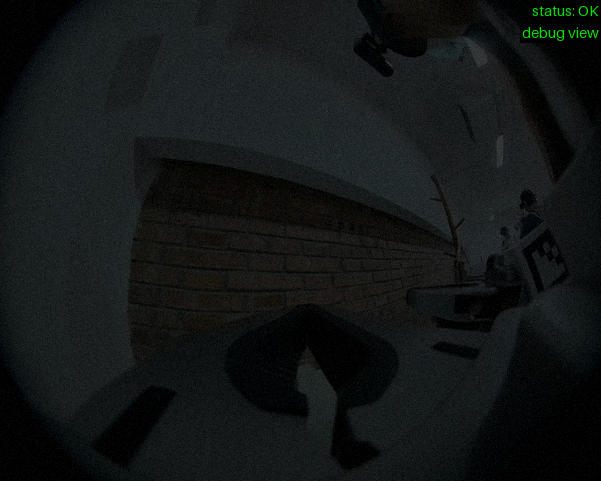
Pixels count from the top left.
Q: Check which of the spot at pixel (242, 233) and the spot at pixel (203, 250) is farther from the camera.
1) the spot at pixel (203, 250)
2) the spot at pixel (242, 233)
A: 2)
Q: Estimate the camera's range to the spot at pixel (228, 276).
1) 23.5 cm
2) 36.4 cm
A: 2)
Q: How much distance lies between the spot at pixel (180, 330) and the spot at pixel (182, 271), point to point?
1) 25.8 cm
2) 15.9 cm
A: 2)
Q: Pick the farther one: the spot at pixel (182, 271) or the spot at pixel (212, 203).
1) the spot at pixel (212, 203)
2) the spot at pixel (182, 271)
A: 1)
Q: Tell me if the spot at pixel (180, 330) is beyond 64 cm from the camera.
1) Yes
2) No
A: 2)
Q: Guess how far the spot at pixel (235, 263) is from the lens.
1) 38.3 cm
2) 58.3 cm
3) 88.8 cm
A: 1)
